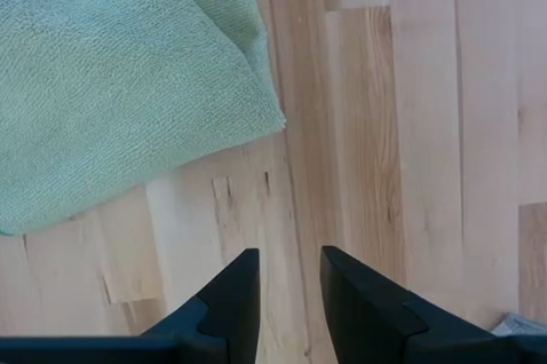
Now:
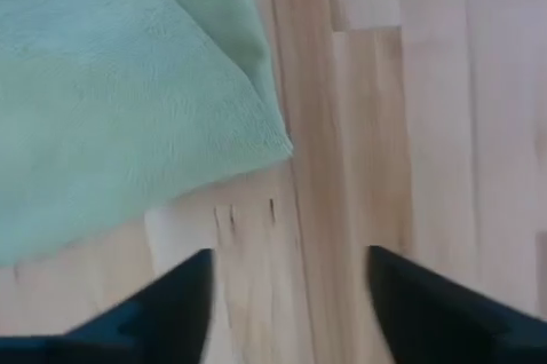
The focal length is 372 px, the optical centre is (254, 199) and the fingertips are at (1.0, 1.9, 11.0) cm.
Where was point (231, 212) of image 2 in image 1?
[228, 185]
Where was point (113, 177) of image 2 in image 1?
[116, 151]
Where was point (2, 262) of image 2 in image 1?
[13, 233]
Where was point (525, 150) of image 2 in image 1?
[508, 127]
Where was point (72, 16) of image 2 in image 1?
out of view
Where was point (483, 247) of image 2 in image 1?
[468, 218]
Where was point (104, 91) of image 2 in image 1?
[107, 67]
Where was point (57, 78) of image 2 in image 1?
[63, 54]
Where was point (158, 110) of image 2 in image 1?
[158, 85]
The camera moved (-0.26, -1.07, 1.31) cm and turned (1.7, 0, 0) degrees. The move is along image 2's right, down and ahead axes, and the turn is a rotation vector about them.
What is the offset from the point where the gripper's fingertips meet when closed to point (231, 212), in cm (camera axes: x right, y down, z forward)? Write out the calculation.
Match in image 1: (228, 185)
Lens distortion: small
With the camera's turn undone = (228, 185) rotated by (-1.7, 0, 0) degrees = (228, 196)
Parallax in y = 196 - 212 = -16 px
Pixels from centre = 196 - 199 = -3 px
Depth = (focal length * move down - pixels from centre * move ahead) / parallax = (372 * (-1.07) - (-3) * 1.31) / (-16) = (-398.04 - (-3.93)) / (-16) = -394.11 / (-16) = 24.6 cm
Right of the camera = (x - centre x) * depth / focal length = (231 - 254) * 24.6 / 372 = -1.5 cm
Down from the camera = (y - centre y) * depth / focal length = (212 - 199) * 24.6 / 372 = 0.9 cm
Offset = (right, down, depth) - fingertips = (-1.5, 0.9, 24.6) - (1.0, 1.9, 11.0) = (-2.5, -1.0, 13.6) cm
Between the fingers? no
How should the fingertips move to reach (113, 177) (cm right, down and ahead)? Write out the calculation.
Match in image 1: (116, 151)
Lens distortion: small
With the camera's turn undone = (116, 151) rotated by (-1.7, 0, 0) degrees = (116, 162)
Parallax in y = 162 - 177 = -15 px
Pixels from centre = 162 - 199 = -37 px
Depth = (focal length * move down - pixels from centre * move ahead) / parallax = (372 * (-1.07) - (-37) * 1.31) / (-15) = (-398.04 - (-48.47)) / (-15) = -349.57 / (-15) = 23.3 cm
Right of the camera = (x - centre x) * depth / focal length = (113 - 254) * 23.3 / 372 = -8.8 cm
Down from the camera = (y - centre y) * depth / focal length = (177 - 199) * 23.3 / 372 = -1.4 cm
Offset = (right, down, depth) - fingertips = (-8.8, -1.4, 23.3) - (1.0, 1.9, 11.0) = (-9.8, -3.3, 12.3) cm
Between the fingers? no
